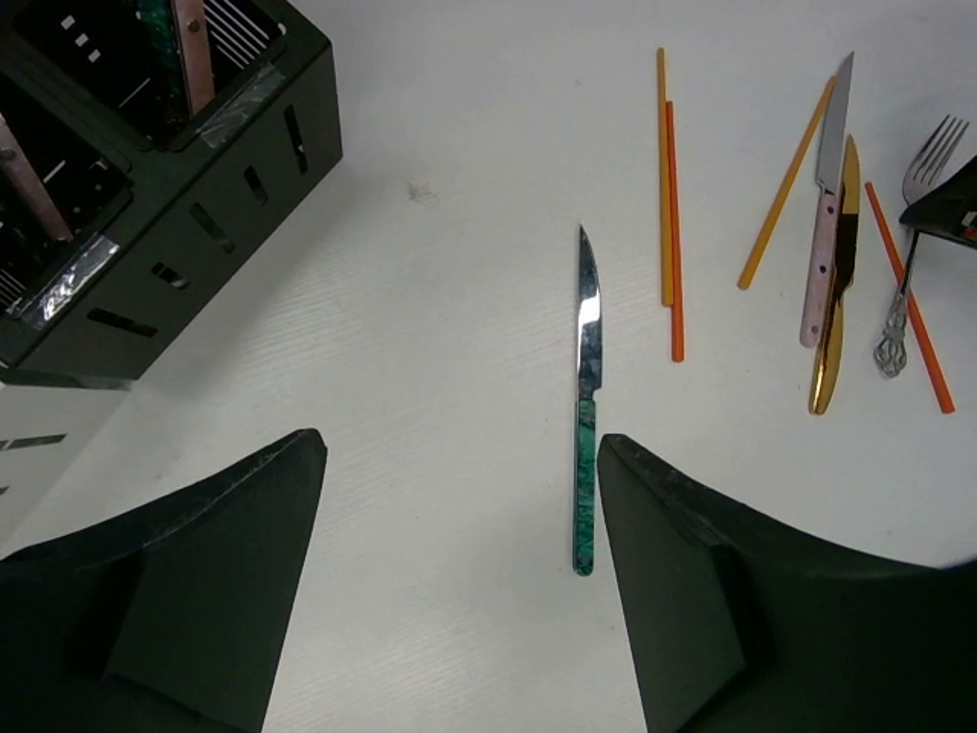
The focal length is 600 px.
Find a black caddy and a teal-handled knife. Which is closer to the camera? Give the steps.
Black caddy: at (168, 184), depth: about 23.9 cm
Teal-handled knife: at (582, 413), depth: about 39.4 cm
Compare the depths: 23.9 < 39.4
Closer to the camera: black caddy
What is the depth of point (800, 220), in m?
0.44
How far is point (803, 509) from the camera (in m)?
0.43
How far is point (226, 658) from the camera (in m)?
0.10
